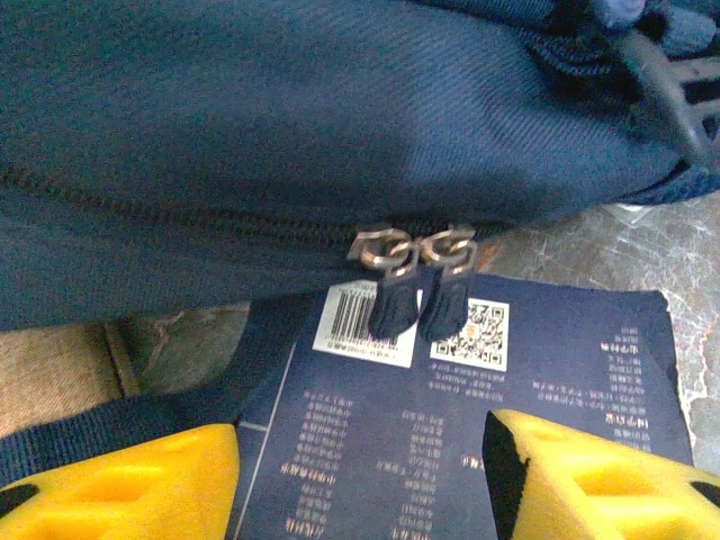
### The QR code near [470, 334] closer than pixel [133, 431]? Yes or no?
no

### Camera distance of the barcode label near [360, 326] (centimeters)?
approx. 15.5 centimeters

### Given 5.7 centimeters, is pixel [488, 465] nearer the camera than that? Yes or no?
no

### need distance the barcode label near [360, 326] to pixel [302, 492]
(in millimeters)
approx. 55 millimeters

